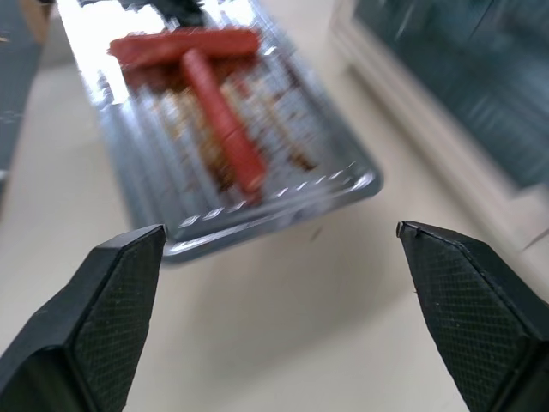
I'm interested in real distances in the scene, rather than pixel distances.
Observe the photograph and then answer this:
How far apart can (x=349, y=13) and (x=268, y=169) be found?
7.44 inches

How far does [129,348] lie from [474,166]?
8.85 inches

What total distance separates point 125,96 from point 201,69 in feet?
0.162

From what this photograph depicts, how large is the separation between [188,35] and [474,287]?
0.220m

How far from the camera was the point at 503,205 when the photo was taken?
8.03 inches

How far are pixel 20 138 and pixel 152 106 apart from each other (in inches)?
4.46

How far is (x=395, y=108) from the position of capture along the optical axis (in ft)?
0.865

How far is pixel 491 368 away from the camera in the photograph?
0.063 m

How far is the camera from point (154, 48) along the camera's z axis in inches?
8.35

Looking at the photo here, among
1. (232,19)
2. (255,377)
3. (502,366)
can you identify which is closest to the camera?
(502,366)

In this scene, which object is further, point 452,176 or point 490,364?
point 452,176

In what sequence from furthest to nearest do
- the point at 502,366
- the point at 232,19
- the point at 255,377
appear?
the point at 232,19 > the point at 255,377 > the point at 502,366

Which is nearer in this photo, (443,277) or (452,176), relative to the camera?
(443,277)

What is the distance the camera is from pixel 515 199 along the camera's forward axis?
7.82 inches

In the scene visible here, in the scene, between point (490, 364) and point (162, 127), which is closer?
point (490, 364)

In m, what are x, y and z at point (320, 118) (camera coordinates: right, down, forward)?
(0.033, -0.056, 0.219)

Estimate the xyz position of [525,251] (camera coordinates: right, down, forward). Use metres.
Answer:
(0.150, 0.027, 0.197)

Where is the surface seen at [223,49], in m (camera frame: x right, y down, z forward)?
(-0.032, -0.108, 0.233)

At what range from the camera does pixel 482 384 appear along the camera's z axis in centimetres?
6.5

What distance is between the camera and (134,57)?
8.23 inches

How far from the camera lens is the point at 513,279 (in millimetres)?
66

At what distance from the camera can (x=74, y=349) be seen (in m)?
0.054

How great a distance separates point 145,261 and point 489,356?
0.255 ft
